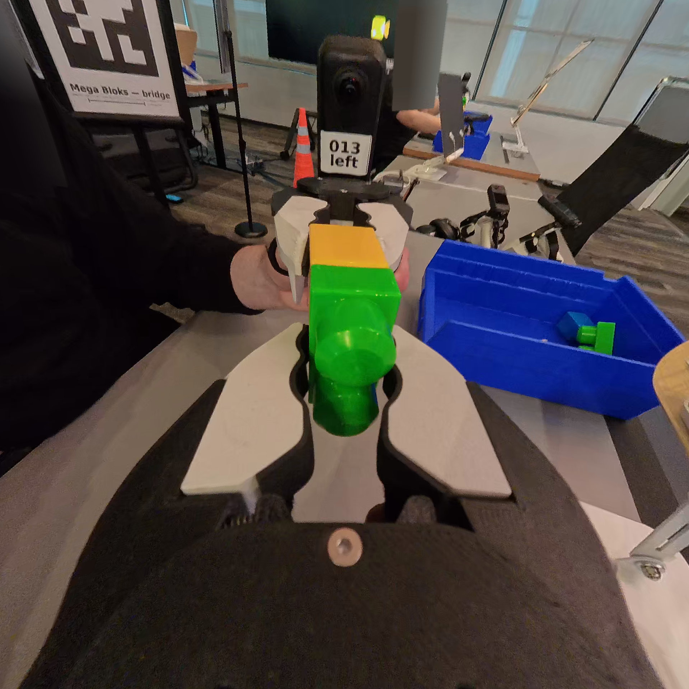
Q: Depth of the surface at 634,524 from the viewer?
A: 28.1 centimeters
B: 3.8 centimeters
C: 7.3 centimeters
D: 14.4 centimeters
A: A: 28.1 centimeters
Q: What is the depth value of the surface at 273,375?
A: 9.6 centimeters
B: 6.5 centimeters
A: A: 9.6 centimeters
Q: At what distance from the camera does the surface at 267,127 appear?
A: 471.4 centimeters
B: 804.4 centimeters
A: A: 471.4 centimeters
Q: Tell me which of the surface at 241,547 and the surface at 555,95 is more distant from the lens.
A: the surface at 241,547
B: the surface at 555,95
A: B: the surface at 555,95
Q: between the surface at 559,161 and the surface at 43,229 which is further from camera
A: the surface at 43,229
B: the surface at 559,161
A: B: the surface at 559,161
